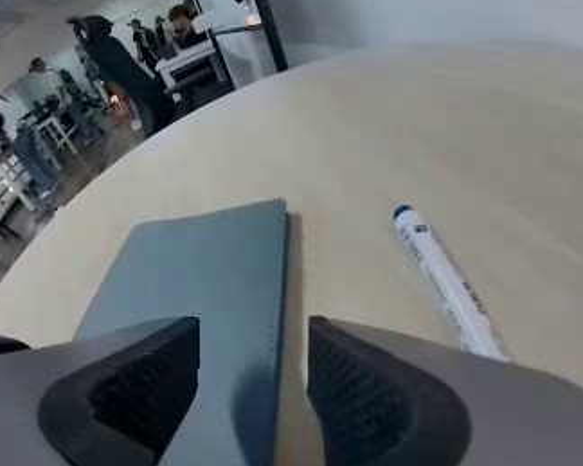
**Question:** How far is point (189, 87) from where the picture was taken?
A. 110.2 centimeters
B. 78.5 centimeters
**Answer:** A. 110.2 centimeters

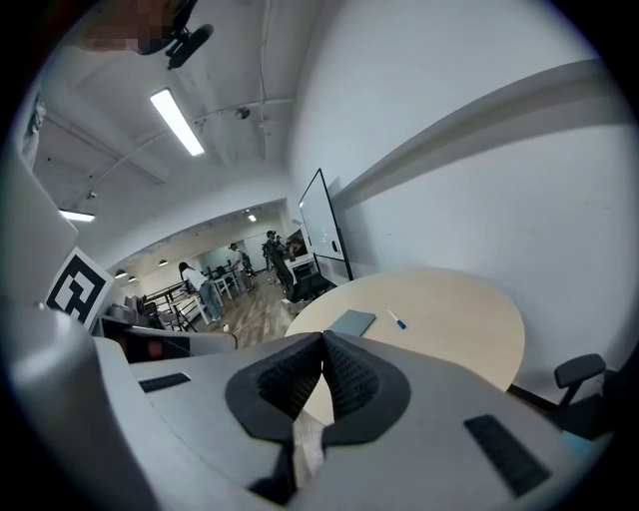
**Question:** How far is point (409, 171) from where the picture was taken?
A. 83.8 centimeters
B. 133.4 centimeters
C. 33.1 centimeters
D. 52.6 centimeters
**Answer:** A. 83.8 centimeters

